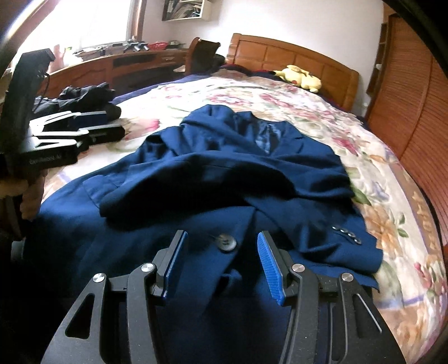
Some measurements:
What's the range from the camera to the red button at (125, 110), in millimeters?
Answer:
Not in the image
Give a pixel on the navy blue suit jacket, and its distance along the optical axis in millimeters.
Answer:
(237, 173), 215 millimetres
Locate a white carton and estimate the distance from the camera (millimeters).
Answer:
White carton not visible
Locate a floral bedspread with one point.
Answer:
(321, 112)
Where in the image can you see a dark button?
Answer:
(225, 242)
